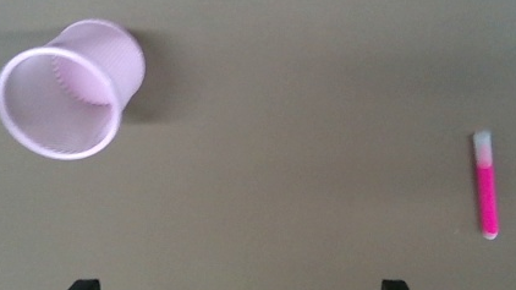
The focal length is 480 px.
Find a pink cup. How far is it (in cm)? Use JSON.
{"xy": [65, 91], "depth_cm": 43.7}
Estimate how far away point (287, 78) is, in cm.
44.6
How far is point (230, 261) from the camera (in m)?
0.54
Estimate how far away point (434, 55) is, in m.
0.44
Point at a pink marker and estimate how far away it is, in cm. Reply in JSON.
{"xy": [483, 152], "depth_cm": 47.6}
